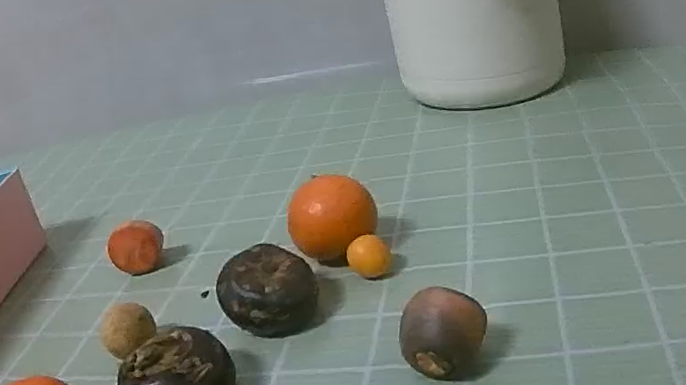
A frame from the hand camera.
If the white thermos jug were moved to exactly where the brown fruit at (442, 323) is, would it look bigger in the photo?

yes

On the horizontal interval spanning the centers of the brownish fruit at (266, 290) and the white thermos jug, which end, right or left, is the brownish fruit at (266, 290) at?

left

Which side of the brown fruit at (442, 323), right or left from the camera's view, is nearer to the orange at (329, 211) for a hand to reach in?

left

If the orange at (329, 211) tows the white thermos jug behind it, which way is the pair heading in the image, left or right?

left

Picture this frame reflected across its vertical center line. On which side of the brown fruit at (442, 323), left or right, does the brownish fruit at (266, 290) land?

right

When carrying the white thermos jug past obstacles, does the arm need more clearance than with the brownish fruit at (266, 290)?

yes

